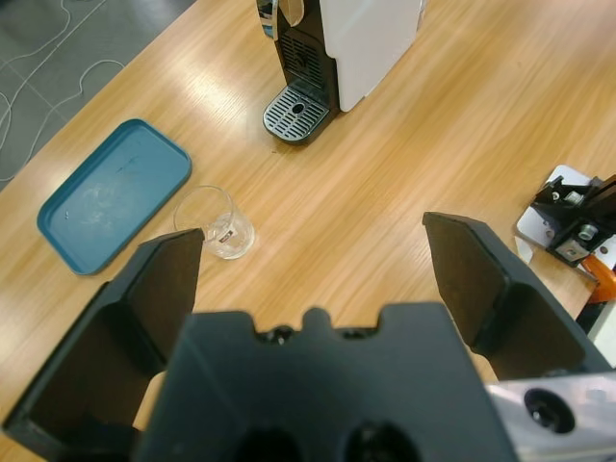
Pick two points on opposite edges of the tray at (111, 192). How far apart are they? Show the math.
Physical size ≈ 24.0 cm
Edge pixels: (58, 252), (165, 137)
Apparent size = √((165 − 58)² + (252 − 137)²) = 157 px
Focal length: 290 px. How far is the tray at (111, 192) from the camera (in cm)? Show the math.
Distance = focal length × physical size ÷ apparent size = 290 × 24.0 ÷ 157 = 44.3 cm
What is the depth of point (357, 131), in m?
0.42
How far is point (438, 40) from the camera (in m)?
0.44
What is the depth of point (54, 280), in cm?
42.2
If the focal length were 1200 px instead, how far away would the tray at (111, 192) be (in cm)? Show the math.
Distance = focal length × physical size ÷ apparent size = 1200 × 24.0 ÷ 157 = 183.4 cm
